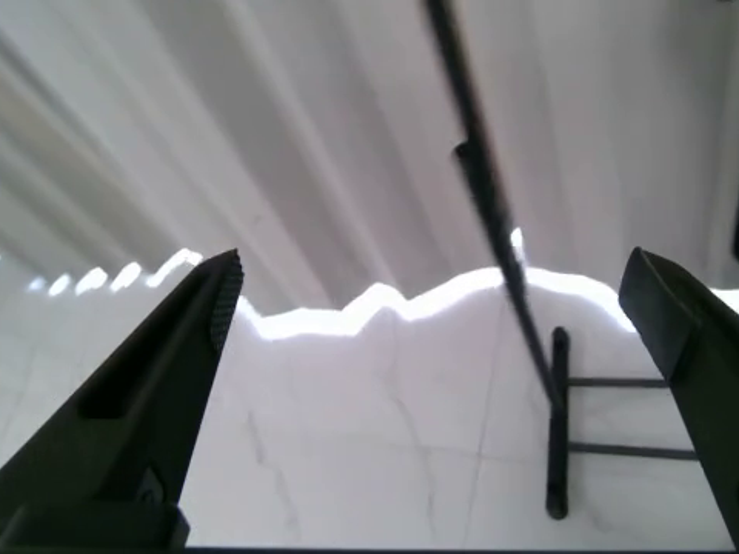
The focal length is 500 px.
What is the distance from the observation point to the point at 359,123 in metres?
0.995

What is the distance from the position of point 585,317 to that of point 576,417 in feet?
0.765

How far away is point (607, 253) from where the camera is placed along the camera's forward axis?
3.541ft

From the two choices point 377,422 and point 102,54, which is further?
point 377,422

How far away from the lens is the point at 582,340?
1.091 m

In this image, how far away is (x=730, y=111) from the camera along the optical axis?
752mm

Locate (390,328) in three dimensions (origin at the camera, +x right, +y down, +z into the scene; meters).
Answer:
(0.055, 0.136, 1.315)

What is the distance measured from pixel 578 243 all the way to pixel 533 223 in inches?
4.40

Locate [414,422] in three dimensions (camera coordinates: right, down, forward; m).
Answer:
(0.104, 0.334, 1.143)

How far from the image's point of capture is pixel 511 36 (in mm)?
781

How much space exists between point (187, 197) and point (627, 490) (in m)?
1.088

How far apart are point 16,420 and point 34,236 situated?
2.029ft

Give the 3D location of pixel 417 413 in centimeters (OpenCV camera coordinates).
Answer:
(11.2, 31.5, 115.2)

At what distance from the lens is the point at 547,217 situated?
1.075m

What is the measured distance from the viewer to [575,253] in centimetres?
113.4

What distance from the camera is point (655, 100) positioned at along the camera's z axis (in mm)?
769

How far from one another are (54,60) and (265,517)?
102.4 centimetres

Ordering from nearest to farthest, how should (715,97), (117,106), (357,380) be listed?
(715,97) < (117,106) < (357,380)

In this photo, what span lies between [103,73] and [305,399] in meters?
0.836

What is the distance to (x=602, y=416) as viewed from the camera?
99.1 centimetres

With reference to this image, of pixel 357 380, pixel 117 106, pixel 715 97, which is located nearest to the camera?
pixel 715 97

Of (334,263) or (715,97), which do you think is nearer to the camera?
(715,97)
